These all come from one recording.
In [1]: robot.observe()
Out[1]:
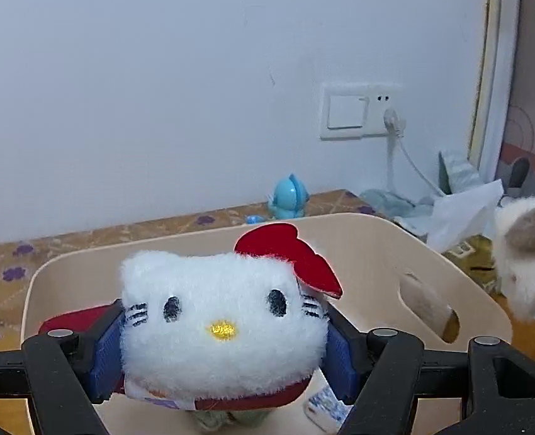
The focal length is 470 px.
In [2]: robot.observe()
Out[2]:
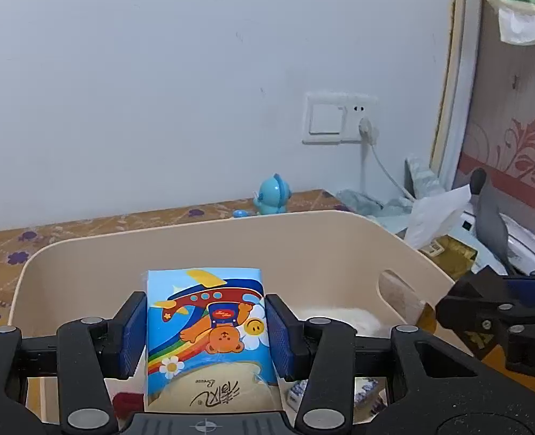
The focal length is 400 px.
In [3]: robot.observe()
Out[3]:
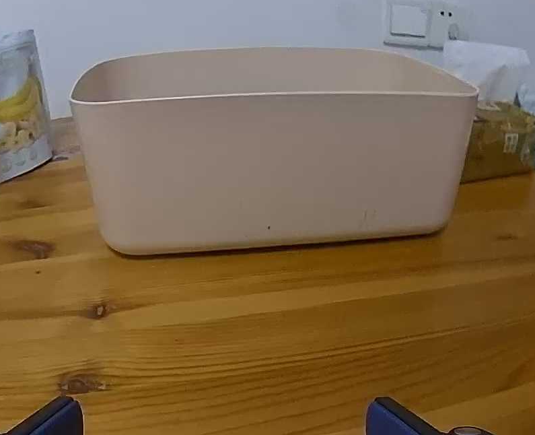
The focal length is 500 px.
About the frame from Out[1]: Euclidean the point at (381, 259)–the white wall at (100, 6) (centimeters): 42.2
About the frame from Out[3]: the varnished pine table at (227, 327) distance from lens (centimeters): 28.8
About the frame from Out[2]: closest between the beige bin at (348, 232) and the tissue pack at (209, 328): tissue pack
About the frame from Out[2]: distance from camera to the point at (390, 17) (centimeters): 66.5
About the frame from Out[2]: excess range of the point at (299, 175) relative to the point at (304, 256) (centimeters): 33.3
